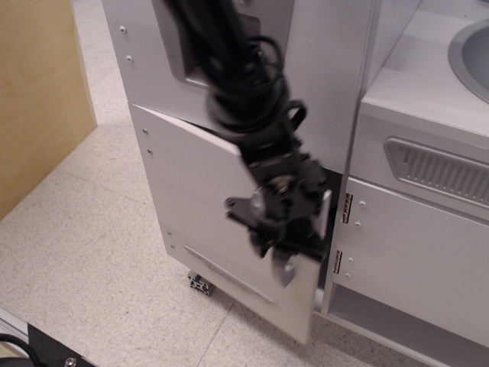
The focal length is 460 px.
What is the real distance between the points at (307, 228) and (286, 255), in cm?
3.4
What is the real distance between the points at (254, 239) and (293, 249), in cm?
3.7
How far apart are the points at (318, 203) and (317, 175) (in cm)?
2.1
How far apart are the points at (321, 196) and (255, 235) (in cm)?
10.1
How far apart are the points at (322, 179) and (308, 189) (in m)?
0.01
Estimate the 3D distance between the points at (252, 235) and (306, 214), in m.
0.09
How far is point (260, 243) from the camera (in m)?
0.43
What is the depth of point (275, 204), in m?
0.33
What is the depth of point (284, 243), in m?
0.42
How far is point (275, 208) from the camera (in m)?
0.34
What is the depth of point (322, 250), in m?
0.40
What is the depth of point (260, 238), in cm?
43.0
